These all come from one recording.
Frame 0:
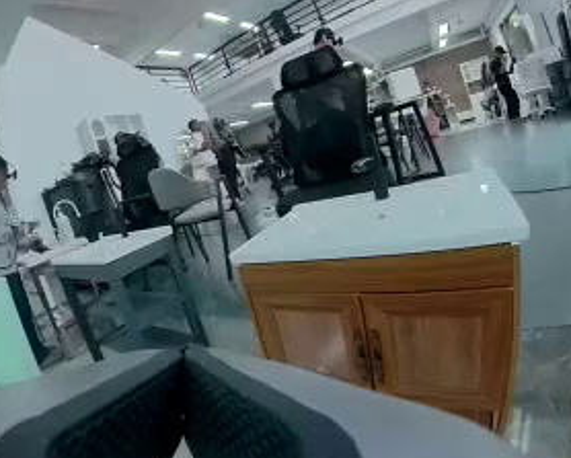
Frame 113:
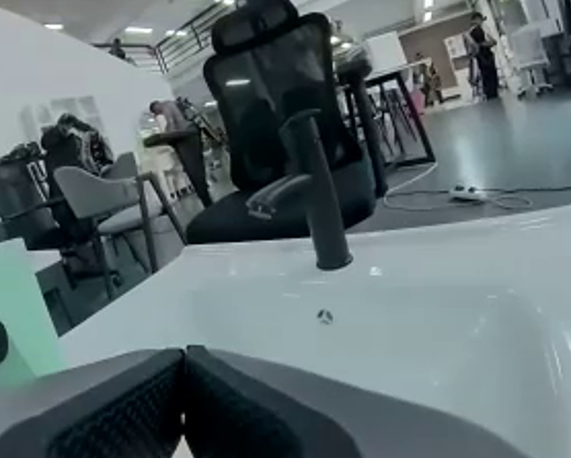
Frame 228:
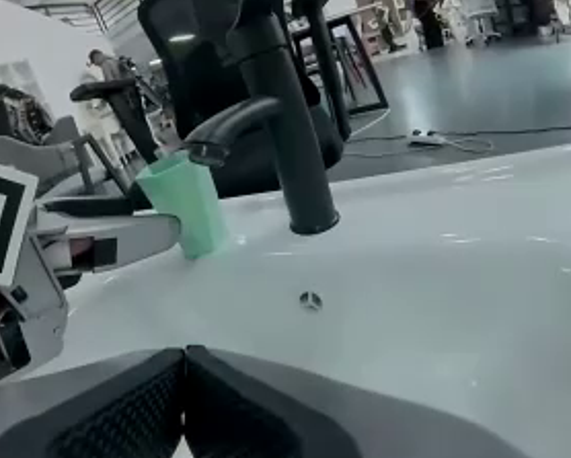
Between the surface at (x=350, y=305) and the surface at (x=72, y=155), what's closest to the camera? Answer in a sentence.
Between the surface at (x=72, y=155) and the surface at (x=350, y=305), the nearer to the camera turns out to be the surface at (x=350, y=305).
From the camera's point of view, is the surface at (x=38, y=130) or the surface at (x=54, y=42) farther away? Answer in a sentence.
When the surface at (x=54, y=42) and the surface at (x=38, y=130) are compared by camera distance, the farther is the surface at (x=54, y=42).
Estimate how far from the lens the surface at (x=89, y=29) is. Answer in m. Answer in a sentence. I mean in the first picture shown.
Relative to the camera, the surface at (x=89, y=29) sits at a depth of 5.00 metres.
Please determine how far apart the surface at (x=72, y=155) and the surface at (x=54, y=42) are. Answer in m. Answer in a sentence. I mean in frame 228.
The straight-line distance between the surface at (x=72, y=155) and the surface at (x=54, y=42) is 3.95 metres.
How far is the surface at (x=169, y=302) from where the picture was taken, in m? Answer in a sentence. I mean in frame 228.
Judging by eye, the surface at (x=169, y=302) is 0.25 metres from the camera.
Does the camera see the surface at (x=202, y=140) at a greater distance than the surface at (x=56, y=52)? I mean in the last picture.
no
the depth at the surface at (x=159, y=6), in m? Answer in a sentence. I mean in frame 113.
The estimated depth of the surface at (x=159, y=6) from the camera is 5.38 metres.
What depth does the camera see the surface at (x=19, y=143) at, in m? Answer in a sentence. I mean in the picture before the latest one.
The surface at (x=19, y=143) has a depth from the camera of 2.31 metres.
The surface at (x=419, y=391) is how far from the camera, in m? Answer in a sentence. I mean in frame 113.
The surface at (x=419, y=391) is at a depth of 0.21 metres.
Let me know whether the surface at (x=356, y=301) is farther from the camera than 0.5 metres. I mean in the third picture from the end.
yes
